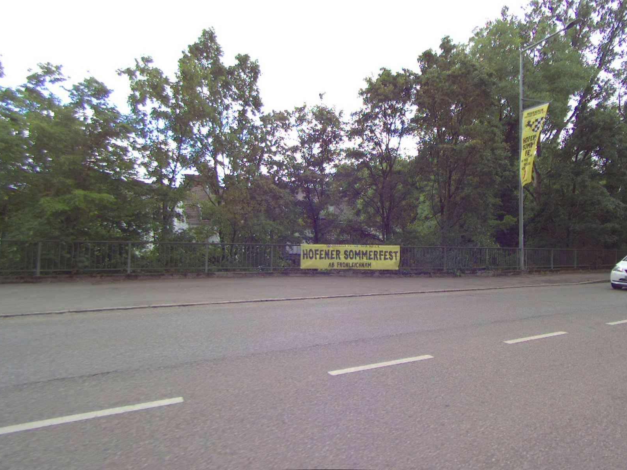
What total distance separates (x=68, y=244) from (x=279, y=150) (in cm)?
1012

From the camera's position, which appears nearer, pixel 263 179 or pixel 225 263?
pixel 263 179

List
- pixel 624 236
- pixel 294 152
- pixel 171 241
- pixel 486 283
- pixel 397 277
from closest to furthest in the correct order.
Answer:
1. pixel 486 283
2. pixel 397 277
3. pixel 171 241
4. pixel 294 152
5. pixel 624 236

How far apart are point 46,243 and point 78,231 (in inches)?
35.7

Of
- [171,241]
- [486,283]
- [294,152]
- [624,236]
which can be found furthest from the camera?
[624,236]

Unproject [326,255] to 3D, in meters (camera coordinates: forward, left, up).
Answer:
(14.96, -0.53, -0.77)

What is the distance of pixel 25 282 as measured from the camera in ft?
35.1

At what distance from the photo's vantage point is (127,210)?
13.1 metres

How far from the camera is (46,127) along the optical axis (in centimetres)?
1249

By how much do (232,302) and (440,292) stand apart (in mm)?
5500

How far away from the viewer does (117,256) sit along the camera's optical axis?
12.8 metres

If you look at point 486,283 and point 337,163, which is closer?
point 486,283

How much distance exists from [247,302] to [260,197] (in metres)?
7.97

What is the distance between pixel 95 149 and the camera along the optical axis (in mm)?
14212

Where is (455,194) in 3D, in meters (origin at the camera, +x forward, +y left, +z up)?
(15.93, -5.98, 1.62)

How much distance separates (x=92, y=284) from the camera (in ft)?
34.6

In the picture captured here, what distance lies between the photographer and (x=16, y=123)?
1528 cm

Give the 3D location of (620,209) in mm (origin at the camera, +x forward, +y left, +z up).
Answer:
(22876, -18873, 1517)

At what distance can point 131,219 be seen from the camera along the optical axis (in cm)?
1366

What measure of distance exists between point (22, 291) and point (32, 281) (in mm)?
2344

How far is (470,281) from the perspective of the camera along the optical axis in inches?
502

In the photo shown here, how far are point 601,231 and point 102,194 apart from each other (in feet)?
93.2

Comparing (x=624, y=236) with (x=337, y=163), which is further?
(x=624, y=236)
